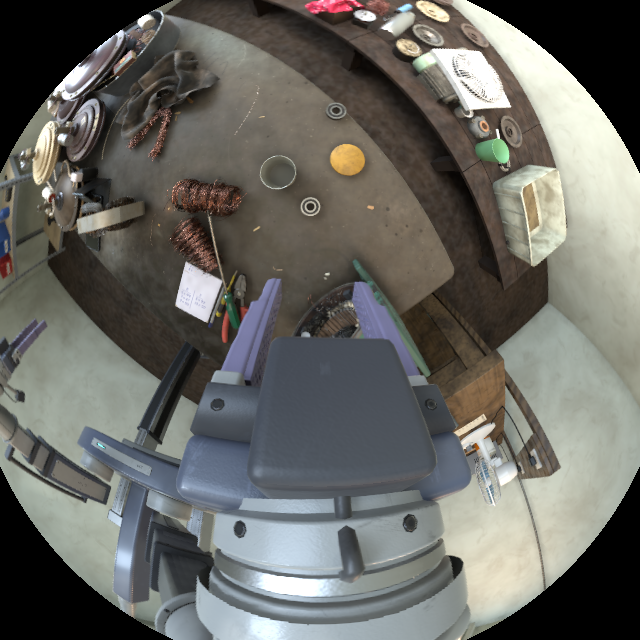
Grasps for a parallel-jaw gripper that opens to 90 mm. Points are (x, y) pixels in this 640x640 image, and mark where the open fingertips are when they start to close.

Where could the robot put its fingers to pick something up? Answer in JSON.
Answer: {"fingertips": [[328, 145], [363, 175]]}

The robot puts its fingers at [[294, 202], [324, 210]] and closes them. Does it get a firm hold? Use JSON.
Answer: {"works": true}

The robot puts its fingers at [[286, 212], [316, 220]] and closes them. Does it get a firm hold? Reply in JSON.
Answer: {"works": false, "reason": "slips"}

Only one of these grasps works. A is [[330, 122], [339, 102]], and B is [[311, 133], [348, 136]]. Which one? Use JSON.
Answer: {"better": "A", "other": "misses"}

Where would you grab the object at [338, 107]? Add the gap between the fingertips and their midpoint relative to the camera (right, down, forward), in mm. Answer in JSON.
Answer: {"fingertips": [[318, 109], [350, 116]], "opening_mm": 58, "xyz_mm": [26, -362, 243]}

